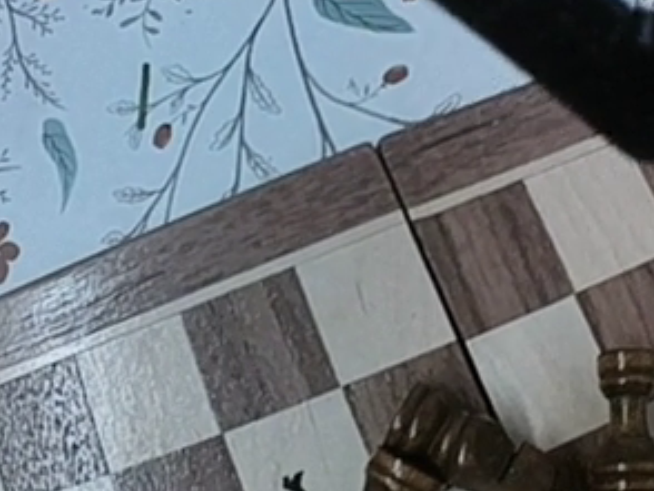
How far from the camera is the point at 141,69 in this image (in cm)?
23.0

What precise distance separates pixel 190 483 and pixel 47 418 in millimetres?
40

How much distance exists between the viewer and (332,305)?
17.6 centimetres

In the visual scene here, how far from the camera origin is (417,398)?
15.3 cm

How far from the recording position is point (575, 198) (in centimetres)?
17.6

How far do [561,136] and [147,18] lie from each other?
13.7cm

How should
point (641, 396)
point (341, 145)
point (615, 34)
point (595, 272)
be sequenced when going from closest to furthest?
point (615, 34)
point (641, 396)
point (595, 272)
point (341, 145)

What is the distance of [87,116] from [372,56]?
0.090 metres

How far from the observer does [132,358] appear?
178 mm

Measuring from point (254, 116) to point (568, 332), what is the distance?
0.360 feet

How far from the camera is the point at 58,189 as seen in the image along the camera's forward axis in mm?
221

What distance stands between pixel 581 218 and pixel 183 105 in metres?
0.121

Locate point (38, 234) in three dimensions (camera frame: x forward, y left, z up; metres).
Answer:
(0.218, 0.087, 0.003)

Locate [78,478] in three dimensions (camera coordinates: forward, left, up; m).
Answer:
(0.171, 0.060, -0.056)

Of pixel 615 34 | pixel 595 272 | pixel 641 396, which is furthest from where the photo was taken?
pixel 595 272

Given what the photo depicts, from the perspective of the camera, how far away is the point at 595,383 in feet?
0.536

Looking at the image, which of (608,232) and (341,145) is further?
(341,145)

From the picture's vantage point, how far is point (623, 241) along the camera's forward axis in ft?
0.564

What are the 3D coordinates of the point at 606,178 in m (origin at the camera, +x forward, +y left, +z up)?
(0.177, -0.068, 0.016)

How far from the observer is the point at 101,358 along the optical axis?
0.588 feet

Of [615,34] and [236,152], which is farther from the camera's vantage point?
[236,152]

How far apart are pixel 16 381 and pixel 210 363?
0.052 meters

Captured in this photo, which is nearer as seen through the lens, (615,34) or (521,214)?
(615,34)
